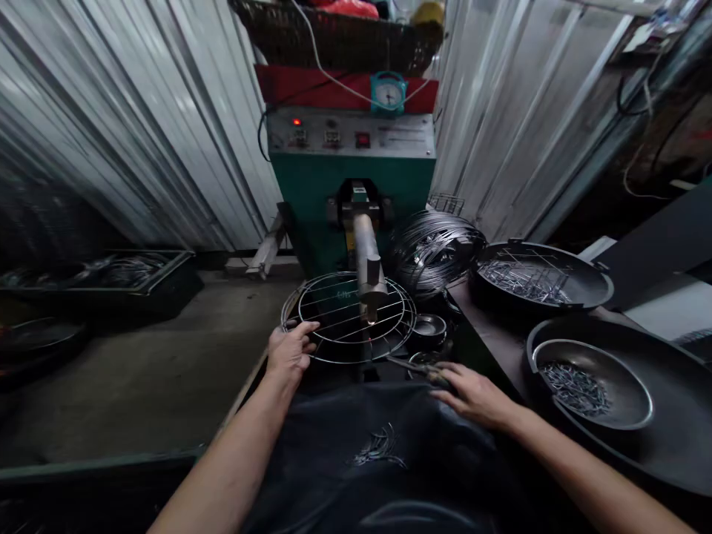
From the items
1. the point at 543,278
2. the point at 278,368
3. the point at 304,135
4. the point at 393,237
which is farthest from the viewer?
the point at 543,278

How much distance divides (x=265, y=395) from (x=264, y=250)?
13.41 inches

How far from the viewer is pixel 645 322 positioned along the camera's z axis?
129.2cm

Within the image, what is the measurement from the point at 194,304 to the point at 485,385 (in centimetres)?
159.6

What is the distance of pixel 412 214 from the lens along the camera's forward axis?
23.25 inches

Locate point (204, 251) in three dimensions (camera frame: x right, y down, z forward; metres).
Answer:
(-0.865, -0.120, 1.535)

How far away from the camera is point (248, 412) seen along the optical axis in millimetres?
302

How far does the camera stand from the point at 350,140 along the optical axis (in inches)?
19.93

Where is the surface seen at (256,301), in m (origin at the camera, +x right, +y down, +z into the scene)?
(-0.548, 0.258, 1.430)

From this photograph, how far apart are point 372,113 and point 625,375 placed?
37.56 inches

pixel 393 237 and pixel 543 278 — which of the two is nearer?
pixel 393 237

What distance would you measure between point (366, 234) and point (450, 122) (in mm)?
957

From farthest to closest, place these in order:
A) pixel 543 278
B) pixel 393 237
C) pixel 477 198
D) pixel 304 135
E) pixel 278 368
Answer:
pixel 477 198
pixel 543 278
pixel 393 237
pixel 304 135
pixel 278 368

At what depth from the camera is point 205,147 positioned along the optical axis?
1.050m

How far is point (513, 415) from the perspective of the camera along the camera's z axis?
0.268m

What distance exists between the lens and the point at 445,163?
42.82 inches

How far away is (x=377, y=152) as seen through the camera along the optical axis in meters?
0.509

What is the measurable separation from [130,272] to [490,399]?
1.588 m

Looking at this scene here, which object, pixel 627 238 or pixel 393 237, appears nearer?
pixel 393 237

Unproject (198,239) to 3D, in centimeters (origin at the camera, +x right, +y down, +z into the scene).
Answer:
(-85.1, -20.1, 145.9)

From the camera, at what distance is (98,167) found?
1.123 meters

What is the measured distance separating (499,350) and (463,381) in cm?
34.9
